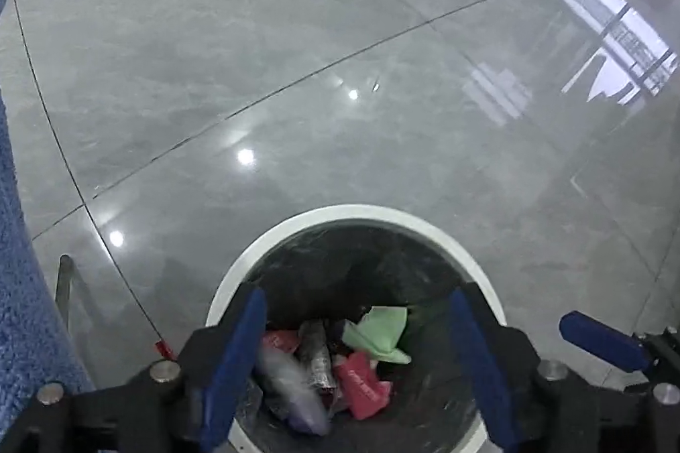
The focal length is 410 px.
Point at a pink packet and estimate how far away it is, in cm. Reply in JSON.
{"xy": [361, 385], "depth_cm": 40.4}
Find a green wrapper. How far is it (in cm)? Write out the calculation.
Location: (381, 332)
Endpoints: (341, 335), (402, 335)
Span in the image = 402 − 341 = 61 px
Physical span ≈ 6.7 cm
Depth = focal length × physical span ÷ span in the image = 410 × 6.7 ÷ 61 = 45.0 cm
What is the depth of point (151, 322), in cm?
49.2
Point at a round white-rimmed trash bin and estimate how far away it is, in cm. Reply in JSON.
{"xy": [257, 261], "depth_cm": 30.5}
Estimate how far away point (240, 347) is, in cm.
9.0
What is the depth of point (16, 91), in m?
0.575
